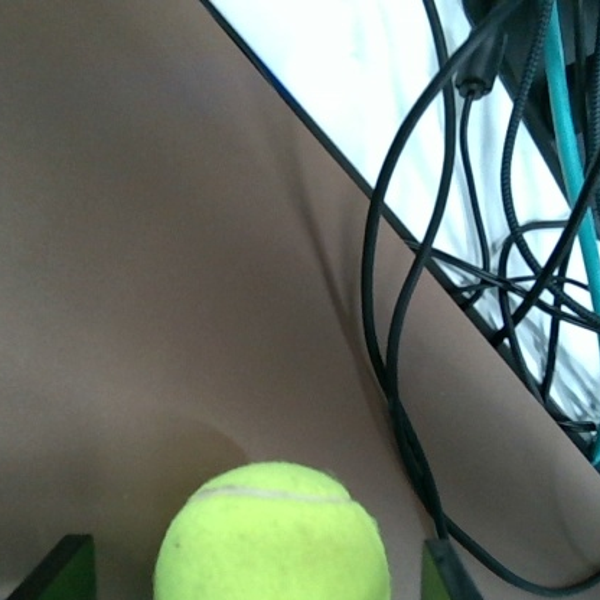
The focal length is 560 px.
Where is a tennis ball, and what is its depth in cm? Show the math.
Position in the image: (271, 570)
Edges: (155, 576), (388, 576)
Apparent span = 388 − 155 = 233 px
Physical span ≈ 6.2 cm
Depth = focal length × physical span / apparent span = 560 × 6.2 / 233 = 14.9 cm
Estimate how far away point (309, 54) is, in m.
0.214
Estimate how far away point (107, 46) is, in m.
0.165
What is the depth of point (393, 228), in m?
0.231
